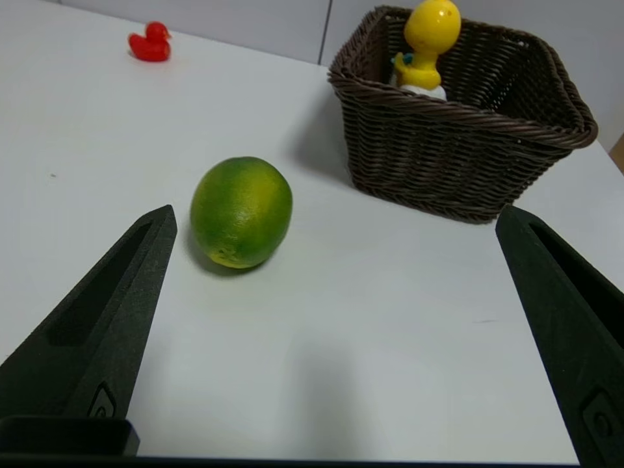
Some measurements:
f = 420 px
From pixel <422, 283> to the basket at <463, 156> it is 9.9 cm.
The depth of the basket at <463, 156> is 32.0 cm.
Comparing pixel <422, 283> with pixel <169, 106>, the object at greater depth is pixel <169, 106>.
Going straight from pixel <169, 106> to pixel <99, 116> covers 7.1 cm.
